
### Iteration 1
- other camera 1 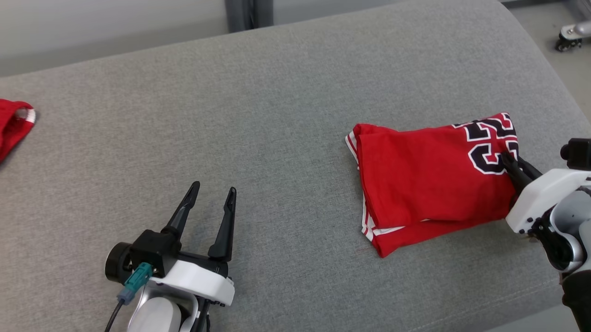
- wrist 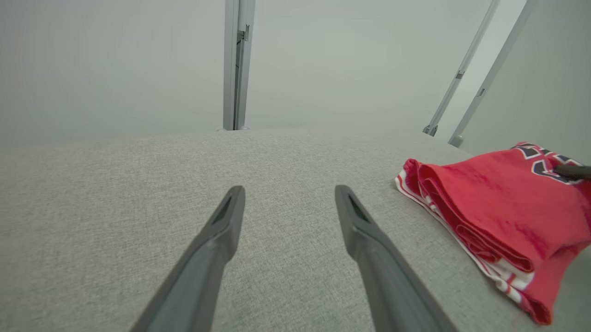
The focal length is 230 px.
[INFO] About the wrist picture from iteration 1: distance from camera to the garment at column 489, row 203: 9 inches.

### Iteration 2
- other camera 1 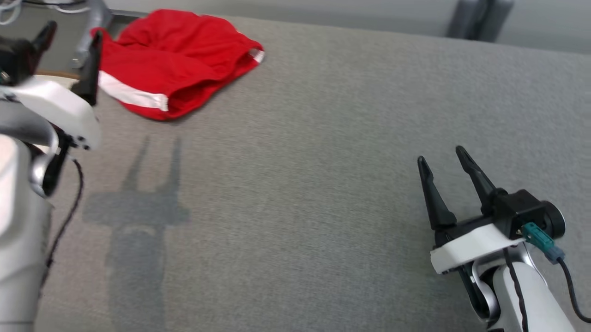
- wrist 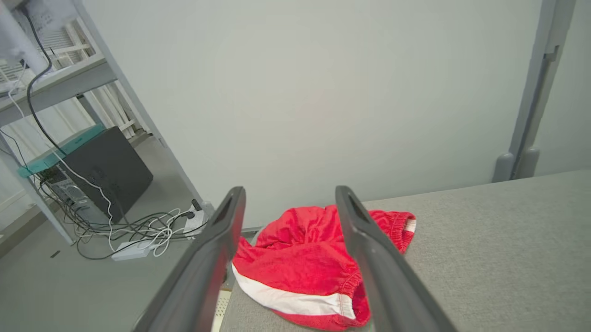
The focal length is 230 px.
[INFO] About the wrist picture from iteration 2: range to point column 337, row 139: 25 inches.
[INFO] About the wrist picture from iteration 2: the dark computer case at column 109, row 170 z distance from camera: 48 inches.
